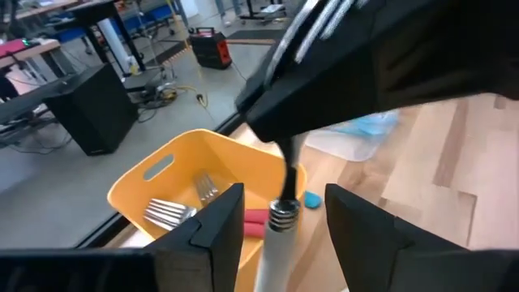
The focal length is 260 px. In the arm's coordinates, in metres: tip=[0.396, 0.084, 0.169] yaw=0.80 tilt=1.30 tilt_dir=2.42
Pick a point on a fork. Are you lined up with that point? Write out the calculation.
Fork: pixel (166, 214)
Where the gripper would land if lowered vertically: (286, 194)
Error right in the image ≈ -0.160 m
Error up in the image ≈ 0.139 m (measured in the arm's xy plane; from this camera angle, the point appears below the landing spot)
Image right, in the arm's axes = (cos(yaw), sin(yaw)) = (cos(0.80), sin(0.80)) = (0.697, 0.717)
Image up, in the arm's axes = (-sin(yaw), cos(yaw)) = (-0.717, 0.697)
Move = error right · image right + error up · image up = -0.160 · (0.697, 0.717) + 0.139 · (-0.717, 0.697) = (-0.211, -0.018) m
Target = tip + move = (0.396, 0.084) + (-0.211, -0.018) = (0.185, 0.066) m
Length of the move = √((-0.211)² + (-0.018)²) = 0.212 m
Lined up (within 0.02 m)? 0.212 ≥ 0.02, so no
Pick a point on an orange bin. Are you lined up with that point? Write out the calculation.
Orange bin: pixel (203, 151)
Where the gripper would land if lowered vertically: (286, 194)
Error right in the image ≈ -0.116 m
Error up in the image ≈ 0.216 m
Image right, in the arm's axes = (cos(yaw), sin(yaw)) = (cos(0.80), sin(0.80)) = (0.697, 0.717)
Image up, in the arm's axes = (-sin(yaw), cos(yaw)) = (-0.717, 0.697)
Move = error right · image right + error up · image up = -0.116 · (0.697, 0.717) + 0.216 · (-0.717, 0.697) = (-0.236, 0.067) m
Target = tip + move = (0.396, 0.084) + (-0.236, 0.067) = (0.160, 0.151) m
Length of the move = √((-0.236)² + 0.067²) = 0.245 m
Lined up (within 0.02 m)? 0.245 ≥ 0.02, so no
